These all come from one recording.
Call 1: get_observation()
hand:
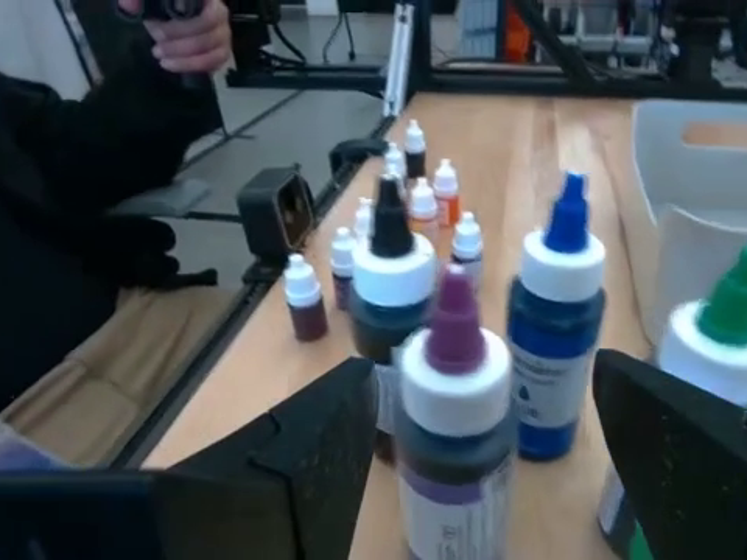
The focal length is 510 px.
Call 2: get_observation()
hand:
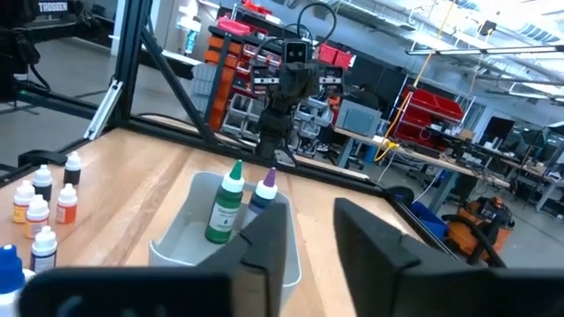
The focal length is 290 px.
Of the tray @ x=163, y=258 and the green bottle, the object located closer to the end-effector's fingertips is the tray.
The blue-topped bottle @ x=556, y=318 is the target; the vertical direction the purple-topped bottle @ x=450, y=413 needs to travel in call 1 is up.
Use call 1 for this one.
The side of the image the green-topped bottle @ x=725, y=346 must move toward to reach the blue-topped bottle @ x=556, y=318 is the left.
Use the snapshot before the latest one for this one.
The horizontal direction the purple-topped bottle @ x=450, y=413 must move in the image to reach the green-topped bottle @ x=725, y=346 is right.
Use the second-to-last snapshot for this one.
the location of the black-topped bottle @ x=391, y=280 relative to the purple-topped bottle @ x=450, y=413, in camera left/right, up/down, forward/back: 0.7 inches left, 1.3 inches up and 1.6 inches forward
